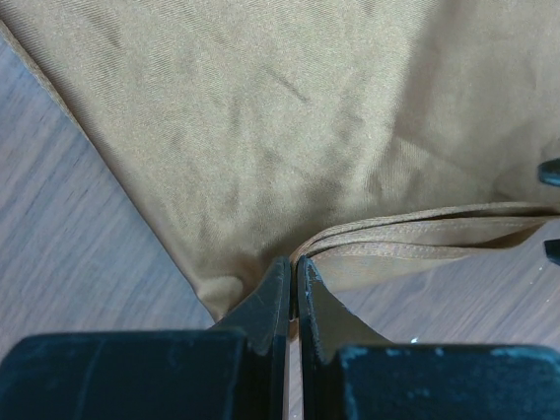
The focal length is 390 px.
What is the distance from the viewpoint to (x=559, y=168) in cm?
18.0

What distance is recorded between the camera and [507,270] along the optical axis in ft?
0.83

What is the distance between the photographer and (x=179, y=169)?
0.530 feet

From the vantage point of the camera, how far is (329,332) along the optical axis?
3.03 inches

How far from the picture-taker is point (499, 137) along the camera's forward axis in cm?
20.9

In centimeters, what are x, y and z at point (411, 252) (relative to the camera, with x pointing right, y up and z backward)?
(7.0, -2.3, -20.3)

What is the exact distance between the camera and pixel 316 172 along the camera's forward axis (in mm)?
181

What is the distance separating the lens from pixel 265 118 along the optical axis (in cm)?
16.5

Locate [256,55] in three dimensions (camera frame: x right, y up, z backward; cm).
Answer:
(-0.9, 6.1, -15.5)

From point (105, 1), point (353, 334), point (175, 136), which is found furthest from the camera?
point (175, 136)

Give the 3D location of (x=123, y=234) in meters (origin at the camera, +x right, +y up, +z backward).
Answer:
(-0.066, -0.010, -0.168)

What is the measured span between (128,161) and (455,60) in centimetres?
15.6

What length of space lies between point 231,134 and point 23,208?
85mm

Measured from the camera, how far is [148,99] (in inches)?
5.86

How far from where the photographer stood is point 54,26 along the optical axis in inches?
5.19

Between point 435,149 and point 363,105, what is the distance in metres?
0.05

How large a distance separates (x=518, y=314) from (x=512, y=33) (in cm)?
19.7

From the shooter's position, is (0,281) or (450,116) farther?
(450,116)

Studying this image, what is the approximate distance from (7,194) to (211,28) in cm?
9.9

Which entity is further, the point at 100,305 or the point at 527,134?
the point at 527,134

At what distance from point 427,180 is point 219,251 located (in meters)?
0.12

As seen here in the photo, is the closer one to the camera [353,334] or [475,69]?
[353,334]

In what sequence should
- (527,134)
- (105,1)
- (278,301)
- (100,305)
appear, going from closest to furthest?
1. (278,301)
2. (105,1)
3. (100,305)
4. (527,134)
